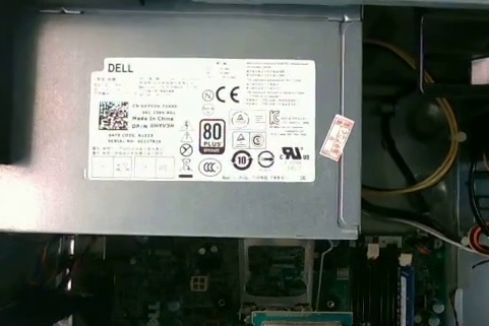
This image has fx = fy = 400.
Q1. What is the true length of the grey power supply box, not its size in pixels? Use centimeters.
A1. 11.9 centimeters

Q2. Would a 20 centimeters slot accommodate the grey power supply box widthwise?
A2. yep

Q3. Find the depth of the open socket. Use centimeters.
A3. 27.8 centimeters

